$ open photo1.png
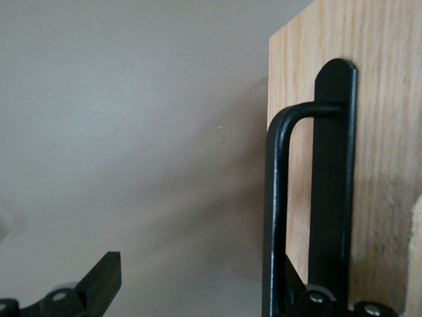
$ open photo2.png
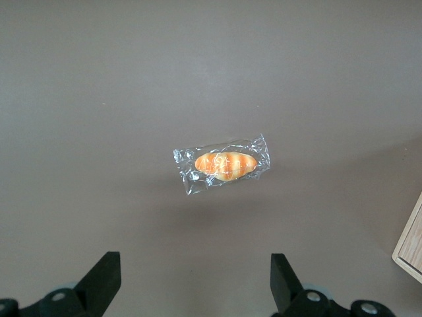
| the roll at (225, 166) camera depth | 21.0 in |
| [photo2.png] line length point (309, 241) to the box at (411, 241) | 8.7 in |
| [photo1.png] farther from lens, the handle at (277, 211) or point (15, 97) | point (15, 97) |
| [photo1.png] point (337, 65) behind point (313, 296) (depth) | 1.1 in |
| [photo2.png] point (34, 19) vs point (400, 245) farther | point (400, 245) |
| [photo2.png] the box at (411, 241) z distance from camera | 22.5 in |
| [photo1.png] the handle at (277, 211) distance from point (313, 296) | 1.4 in |
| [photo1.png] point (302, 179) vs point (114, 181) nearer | point (302, 179) |
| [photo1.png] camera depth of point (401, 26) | 3.9 in |
